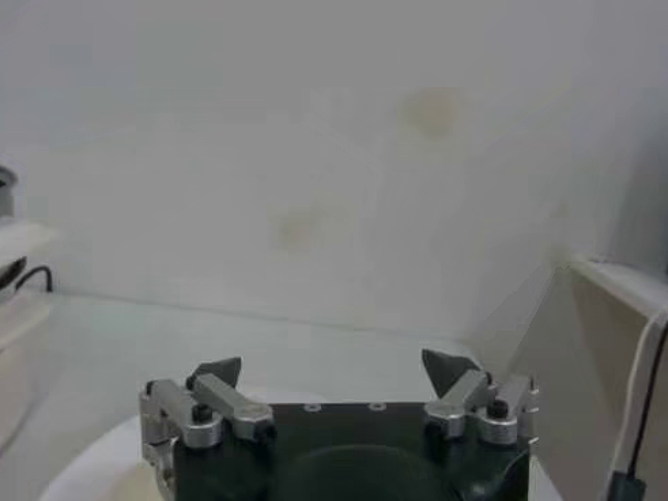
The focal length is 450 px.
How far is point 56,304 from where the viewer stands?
2.039 ft

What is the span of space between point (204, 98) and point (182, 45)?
0.068 meters

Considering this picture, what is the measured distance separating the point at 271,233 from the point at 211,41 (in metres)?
0.259

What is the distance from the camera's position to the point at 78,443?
1.279 feet

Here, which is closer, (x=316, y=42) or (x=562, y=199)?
(x=316, y=42)

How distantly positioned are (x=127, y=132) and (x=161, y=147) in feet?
0.159

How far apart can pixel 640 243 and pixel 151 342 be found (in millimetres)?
708

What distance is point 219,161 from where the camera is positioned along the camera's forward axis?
1.981ft

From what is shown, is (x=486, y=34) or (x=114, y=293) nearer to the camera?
(x=486, y=34)

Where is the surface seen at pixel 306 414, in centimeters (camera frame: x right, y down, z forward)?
(-1.0, 5.9, 15.9)

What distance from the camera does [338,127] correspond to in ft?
1.971

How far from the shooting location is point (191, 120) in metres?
0.587

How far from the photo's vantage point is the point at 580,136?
0.627 m

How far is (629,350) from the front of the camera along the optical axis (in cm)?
72.7

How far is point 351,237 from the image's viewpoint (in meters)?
0.645

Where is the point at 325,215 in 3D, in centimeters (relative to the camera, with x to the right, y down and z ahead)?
(-1.2, -4.9, 63.4)

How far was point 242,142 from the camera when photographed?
59.9cm

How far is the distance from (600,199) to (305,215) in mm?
422

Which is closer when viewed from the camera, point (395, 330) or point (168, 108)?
point (168, 108)

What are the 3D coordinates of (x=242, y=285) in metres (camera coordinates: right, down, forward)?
(-0.135, 0.051, 0.654)

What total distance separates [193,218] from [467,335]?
0.447 meters
